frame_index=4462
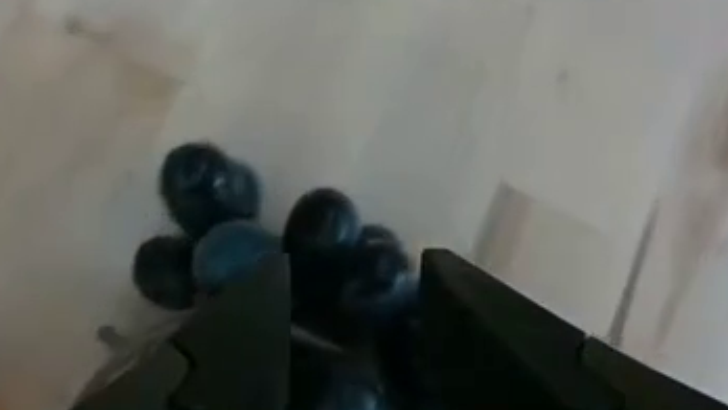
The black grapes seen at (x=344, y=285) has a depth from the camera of 13.8 cm.
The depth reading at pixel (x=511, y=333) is 7.8 cm.
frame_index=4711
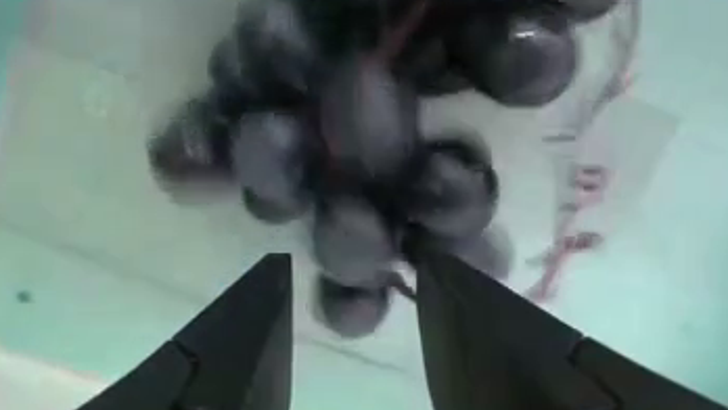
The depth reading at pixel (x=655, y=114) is 18.8 cm.
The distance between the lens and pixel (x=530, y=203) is 19.1 cm.
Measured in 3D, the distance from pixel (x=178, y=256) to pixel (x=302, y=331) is 4.0 cm.
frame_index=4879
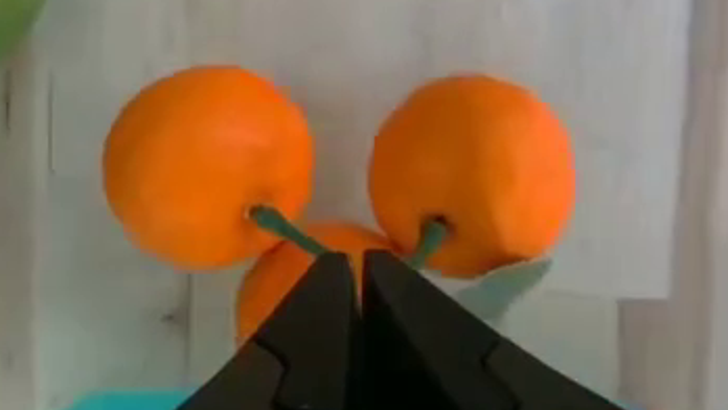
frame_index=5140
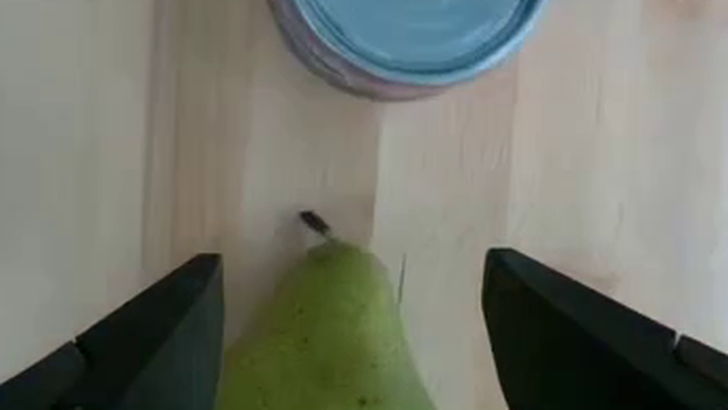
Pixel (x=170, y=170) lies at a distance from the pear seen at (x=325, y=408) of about 9.3 cm.
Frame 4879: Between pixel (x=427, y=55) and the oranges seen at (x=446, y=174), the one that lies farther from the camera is pixel (x=427, y=55).
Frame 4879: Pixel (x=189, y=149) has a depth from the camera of 12.6 cm.
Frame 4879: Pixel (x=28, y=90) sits 18.1 cm from the camera.
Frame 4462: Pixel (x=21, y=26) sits 16.4 cm from the camera.
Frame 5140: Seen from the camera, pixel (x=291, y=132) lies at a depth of 21.9 cm.
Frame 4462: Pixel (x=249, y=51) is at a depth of 17.6 cm.
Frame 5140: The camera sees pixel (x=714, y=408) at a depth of 6.3 cm.
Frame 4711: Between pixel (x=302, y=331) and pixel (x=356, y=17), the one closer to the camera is pixel (x=356, y=17).
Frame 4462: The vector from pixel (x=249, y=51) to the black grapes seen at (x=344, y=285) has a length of 7.3 cm.
